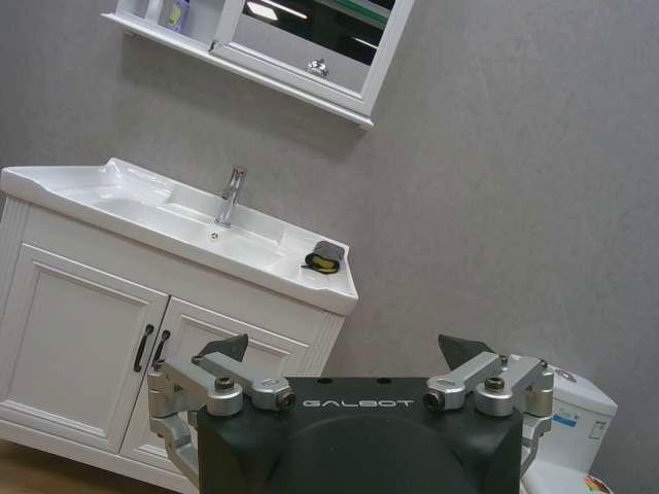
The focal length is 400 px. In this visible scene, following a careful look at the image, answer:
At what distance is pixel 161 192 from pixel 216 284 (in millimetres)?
533

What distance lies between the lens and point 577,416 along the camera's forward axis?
1206 mm

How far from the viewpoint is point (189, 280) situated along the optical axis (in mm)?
837

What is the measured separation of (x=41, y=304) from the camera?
853 mm

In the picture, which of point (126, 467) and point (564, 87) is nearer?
point (126, 467)

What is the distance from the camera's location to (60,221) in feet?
2.656

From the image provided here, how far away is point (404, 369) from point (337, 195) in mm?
652

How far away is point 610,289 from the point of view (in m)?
1.300

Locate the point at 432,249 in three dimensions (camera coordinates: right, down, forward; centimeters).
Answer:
(35.5, 0.0, 130.3)

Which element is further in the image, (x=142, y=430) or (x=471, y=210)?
(x=471, y=210)

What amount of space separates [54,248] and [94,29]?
0.744 m

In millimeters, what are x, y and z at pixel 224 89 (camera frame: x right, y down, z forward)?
(-297, -484, 1202)

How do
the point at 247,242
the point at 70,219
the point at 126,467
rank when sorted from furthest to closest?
1. the point at 247,242
2. the point at 126,467
3. the point at 70,219

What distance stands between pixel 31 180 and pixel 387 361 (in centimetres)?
113.5

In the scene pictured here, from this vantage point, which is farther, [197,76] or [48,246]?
[197,76]

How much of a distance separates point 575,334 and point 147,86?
1.595 m

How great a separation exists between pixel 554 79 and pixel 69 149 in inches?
58.76

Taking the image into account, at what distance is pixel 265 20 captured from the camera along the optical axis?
3.565 feet

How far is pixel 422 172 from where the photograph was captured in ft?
4.093

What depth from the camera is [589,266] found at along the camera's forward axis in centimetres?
128.8

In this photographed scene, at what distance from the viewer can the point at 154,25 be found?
3.556 feet

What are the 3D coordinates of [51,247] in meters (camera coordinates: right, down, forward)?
(-0.563, -0.004, 0.823)

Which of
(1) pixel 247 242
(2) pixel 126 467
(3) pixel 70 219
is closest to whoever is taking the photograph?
(3) pixel 70 219
